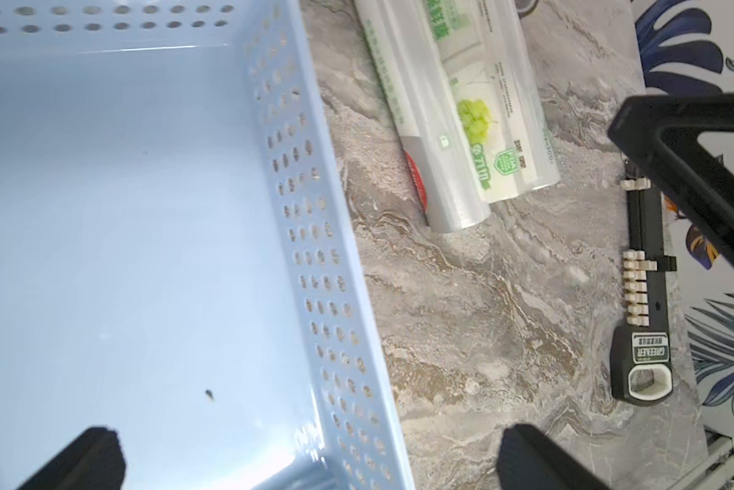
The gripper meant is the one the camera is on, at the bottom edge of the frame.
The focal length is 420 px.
What is the lateral distance, with direction, from the gripper tips to the light-blue basket at pixel (104, 114)? No need to be exact. left 122 mm
How far ahead along the tool axis is the light-blue basket at pixel (104, 114) from the TCP? No need to be exact. ~183 mm
